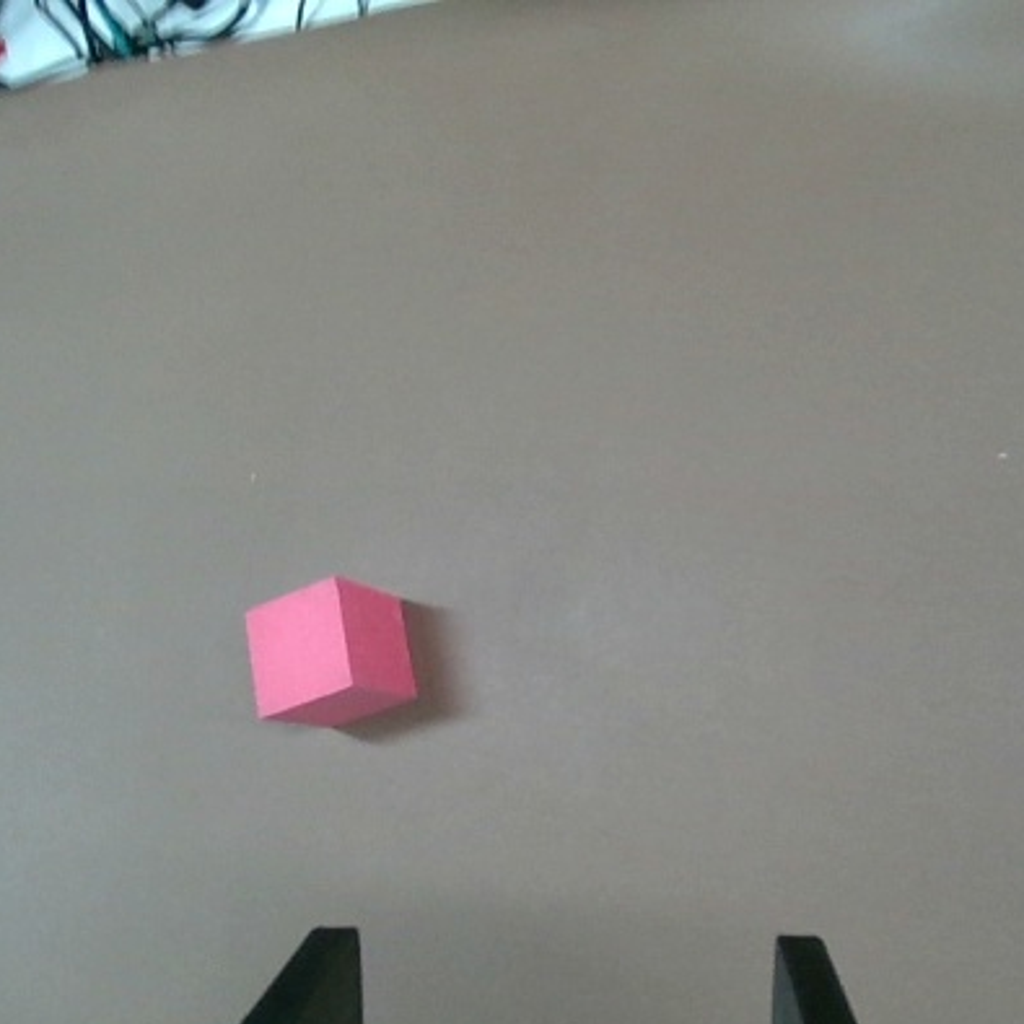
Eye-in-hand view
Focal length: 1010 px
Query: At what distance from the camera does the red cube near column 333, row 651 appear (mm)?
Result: The camera is 499 mm from the red cube near column 333, row 651.
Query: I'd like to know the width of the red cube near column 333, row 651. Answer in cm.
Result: Best guess: 8.2 cm.
